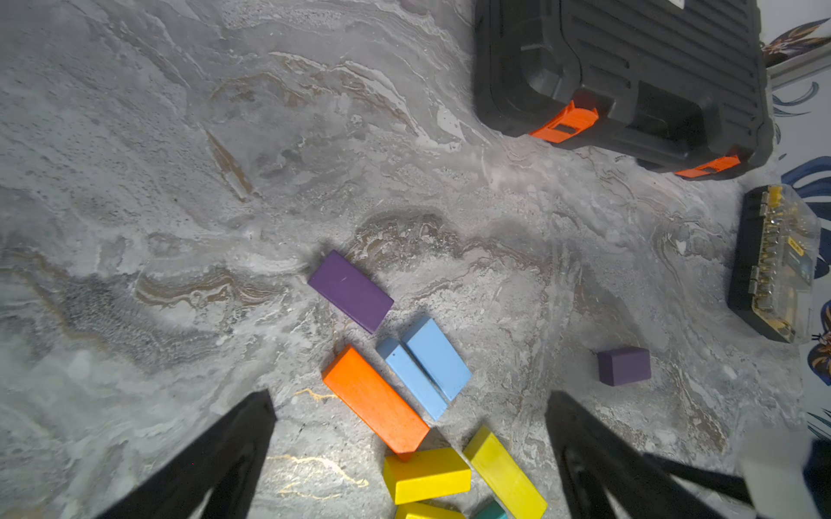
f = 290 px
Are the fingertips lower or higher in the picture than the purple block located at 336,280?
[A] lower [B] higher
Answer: A
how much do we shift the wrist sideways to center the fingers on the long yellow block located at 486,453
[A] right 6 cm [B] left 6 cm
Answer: A
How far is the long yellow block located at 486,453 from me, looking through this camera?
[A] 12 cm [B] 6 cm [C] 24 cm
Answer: C
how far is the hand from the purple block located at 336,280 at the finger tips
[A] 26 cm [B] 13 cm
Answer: B
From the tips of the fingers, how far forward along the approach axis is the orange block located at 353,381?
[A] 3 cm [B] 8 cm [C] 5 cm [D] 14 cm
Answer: B
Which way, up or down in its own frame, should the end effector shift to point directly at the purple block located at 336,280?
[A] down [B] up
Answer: A
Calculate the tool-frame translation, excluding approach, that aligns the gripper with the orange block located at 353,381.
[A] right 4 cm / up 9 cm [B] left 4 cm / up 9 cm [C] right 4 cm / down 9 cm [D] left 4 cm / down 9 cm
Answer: D
